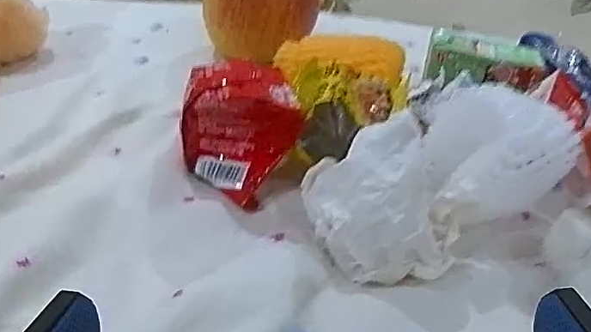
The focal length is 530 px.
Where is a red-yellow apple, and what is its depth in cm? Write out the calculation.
Location: (258, 5)
Endpoints: (203, 13), (318, 13)
Size in pixels = 318 - 203 = 115 px
Real size ≈ 8.6 cm
Depth = focal length × real size / size in pixels = 530 × 8.6 / 115 = 39.6 cm
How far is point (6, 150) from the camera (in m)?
0.268
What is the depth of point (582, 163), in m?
0.306
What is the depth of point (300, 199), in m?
0.261
